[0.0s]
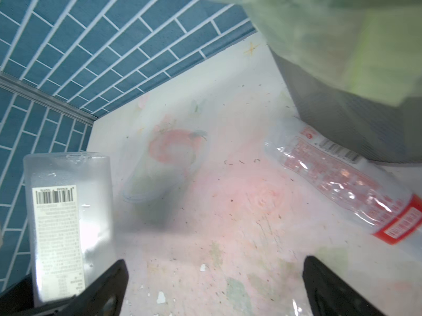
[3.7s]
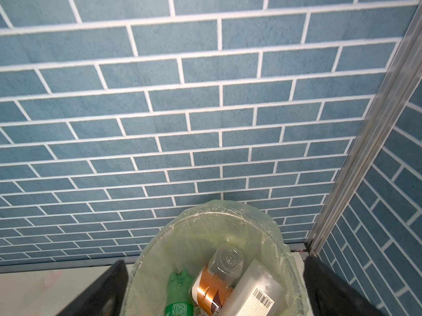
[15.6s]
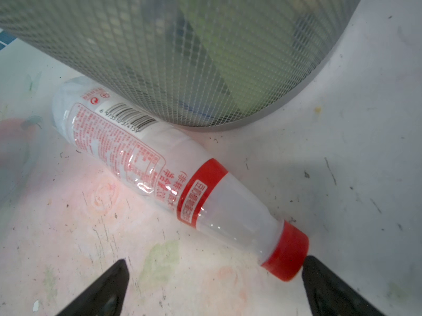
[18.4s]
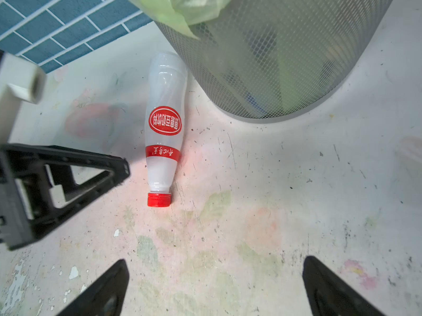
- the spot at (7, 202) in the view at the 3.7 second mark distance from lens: 444 mm
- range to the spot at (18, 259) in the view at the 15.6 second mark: 219 mm
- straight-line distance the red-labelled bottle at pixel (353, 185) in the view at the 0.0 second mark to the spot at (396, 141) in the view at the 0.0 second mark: 45 mm
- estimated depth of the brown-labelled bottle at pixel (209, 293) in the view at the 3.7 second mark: 309 mm
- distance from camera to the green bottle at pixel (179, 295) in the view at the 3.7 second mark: 334 mm
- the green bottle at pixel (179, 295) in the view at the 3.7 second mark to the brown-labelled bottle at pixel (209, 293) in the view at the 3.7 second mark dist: 67 mm
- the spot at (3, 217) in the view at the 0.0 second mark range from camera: 512 mm
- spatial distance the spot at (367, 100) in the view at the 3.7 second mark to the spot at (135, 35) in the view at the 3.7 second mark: 412 mm
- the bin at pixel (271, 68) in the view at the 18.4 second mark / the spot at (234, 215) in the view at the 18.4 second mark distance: 155 mm
